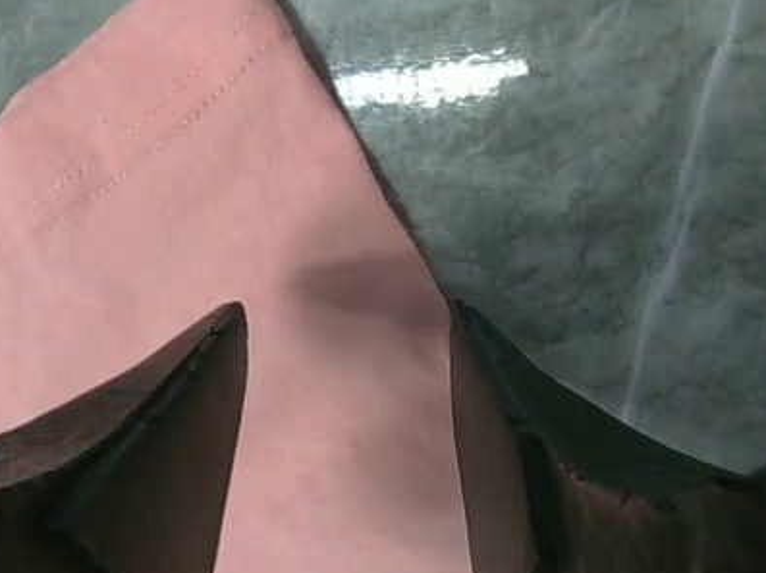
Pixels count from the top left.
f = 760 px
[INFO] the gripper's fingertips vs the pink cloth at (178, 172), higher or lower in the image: lower
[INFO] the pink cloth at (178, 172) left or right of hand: left
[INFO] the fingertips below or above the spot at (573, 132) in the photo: below
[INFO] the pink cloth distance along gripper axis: 1.4 inches
